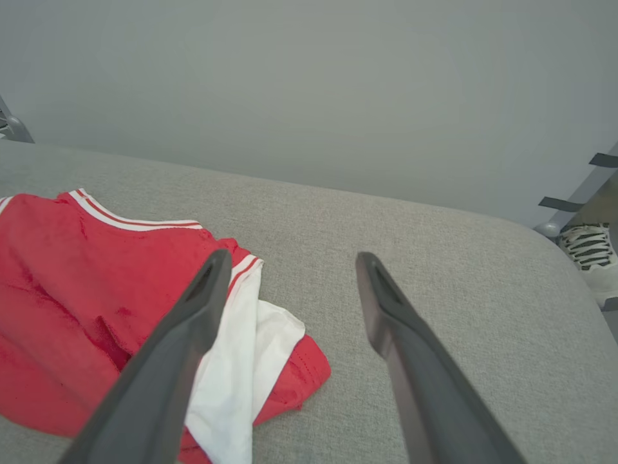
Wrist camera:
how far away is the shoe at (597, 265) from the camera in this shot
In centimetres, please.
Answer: 69.7 cm.
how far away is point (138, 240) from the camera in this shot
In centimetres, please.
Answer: 29.2 cm.
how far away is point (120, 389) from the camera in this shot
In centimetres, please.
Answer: 5.9 cm.
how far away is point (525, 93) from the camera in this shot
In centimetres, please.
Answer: 46.0 cm.
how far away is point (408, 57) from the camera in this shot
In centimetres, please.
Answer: 45.2 cm.
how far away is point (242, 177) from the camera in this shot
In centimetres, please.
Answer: 43.4 cm.
